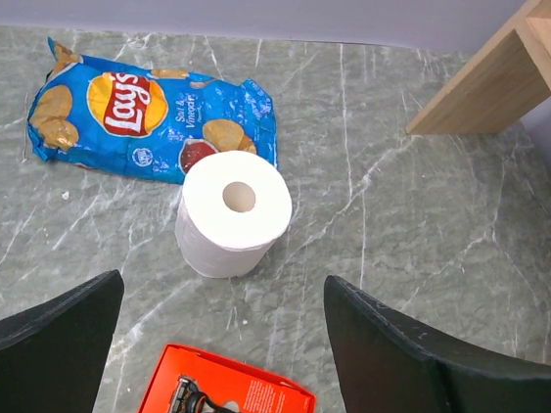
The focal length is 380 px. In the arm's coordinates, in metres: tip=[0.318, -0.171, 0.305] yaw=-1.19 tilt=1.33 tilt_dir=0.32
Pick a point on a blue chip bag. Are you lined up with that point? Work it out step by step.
Blue chip bag: pixel (118, 117)
Going straight down, the gripper lands at: (166, 365)
Offset right in the image ≈ -0.085 m
Offset up in the image ≈ 0.277 m
Image right, in the arm's axes = (cos(yaw), sin(yaw)) = (cos(-1.19), sin(-1.19)) = (0.372, -0.928)
Image up, in the arm's axes = (-sin(yaw), cos(yaw)) = (0.928, 0.372)
Move = offset right × image right + offset up × image up = -0.085 × (0.372, -0.928) + 0.277 × (0.928, 0.372) = (0.225, 0.182) m
New position = tip + move = (0.318, -0.171) + (0.225, 0.182) = (0.543, 0.011) m
Length of the move = √(0.225² + 0.182²) = 0.289 m
Lined up (within 0.02 m)? 0.289 ≥ 0.02, so no
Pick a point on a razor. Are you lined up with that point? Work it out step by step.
Razor: pixel (191, 403)
Going straight down, the gripper lands at: (166, 365)
Offset right in the image ≈ 0.028 m
Offset up in the image ≈ -0.036 m
Image right, in the arm's axes = (cos(yaw), sin(yaw)) = (cos(-1.19), sin(-1.19)) = (0.372, -0.928)
Image up, in the arm's axes = (-sin(yaw), cos(yaw)) = (0.928, 0.372)
Move = offset right × image right + offset up × image up = 0.028 × (0.372, -0.928) + (-0.036) × (0.928, 0.372) = (-0.023, -0.039) m
New position = tip + move = (0.318, -0.171) + (-0.023, -0.039) = (0.295, -0.210) m
Length of the move = √((-0.023)² + (-0.039)²) = 0.045 m
Lined up (within 0.02 m)? 0.045 ≥ 0.02, so no
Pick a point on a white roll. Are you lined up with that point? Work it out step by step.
White roll: pixel (236, 203)
Going straight down, the gripper lands at: (166, 365)
Offset right in the image ≈ 0.052 m
Offset up in the image ≈ 0.155 m
Image right, in the arm's axes = (cos(yaw), sin(yaw)) = (cos(-1.19), sin(-1.19)) = (0.372, -0.928)
Image up, in the arm's axes = (-sin(yaw), cos(yaw)) = (0.928, 0.372)
Move = offset right × image right + offset up × image up = 0.052 × (0.372, -0.928) + 0.155 × (0.928, 0.372) = (0.163, 0.009) m
New position = tip + move = (0.318, -0.171) + (0.163, 0.009) = (0.481, -0.162) m
Length of the move = √(0.163² + 0.009²) = 0.163 m
Lined up (within 0.02 m)? 0.163 ≥ 0.02, so no
